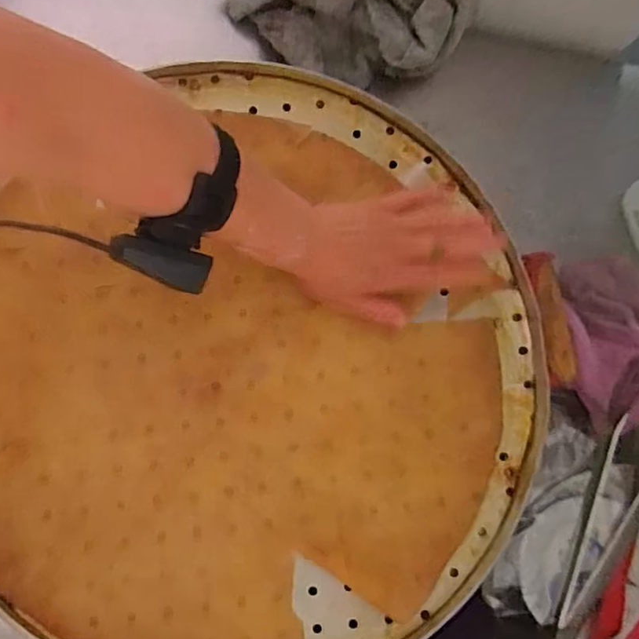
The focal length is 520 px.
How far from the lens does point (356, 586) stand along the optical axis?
0.440 metres

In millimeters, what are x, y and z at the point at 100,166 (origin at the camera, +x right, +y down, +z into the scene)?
(-126, -87, 285)

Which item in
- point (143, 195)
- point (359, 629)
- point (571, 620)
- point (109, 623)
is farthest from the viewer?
point (571, 620)

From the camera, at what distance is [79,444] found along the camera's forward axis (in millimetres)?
401

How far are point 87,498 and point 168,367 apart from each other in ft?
0.425

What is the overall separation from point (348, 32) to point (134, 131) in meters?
0.390

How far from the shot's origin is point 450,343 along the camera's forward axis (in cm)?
50.8

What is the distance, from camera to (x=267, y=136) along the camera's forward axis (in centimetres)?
48.3

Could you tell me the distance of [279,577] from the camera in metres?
0.431

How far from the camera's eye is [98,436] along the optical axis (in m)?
0.407

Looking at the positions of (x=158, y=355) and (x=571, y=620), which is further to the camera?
(x=571, y=620)

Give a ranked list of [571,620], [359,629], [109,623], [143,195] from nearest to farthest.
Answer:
1. [143,195]
2. [109,623]
3. [359,629]
4. [571,620]

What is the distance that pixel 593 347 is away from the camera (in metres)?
0.598

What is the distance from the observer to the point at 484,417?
50.9 cm

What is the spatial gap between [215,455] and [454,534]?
0.714ft

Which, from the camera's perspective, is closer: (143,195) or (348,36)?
(143,195)

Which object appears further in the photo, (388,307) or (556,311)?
(556,311)

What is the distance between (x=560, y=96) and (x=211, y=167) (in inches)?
20.35

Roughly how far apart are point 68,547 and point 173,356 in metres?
0.183

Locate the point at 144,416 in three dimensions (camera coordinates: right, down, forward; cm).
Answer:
(-15.1, 8.4, 42.0)

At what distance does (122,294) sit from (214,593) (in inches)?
10.44

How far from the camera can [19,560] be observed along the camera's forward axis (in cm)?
37.6

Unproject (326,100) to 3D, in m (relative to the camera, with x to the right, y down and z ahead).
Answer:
(-0.001, -0.195, 0.501)
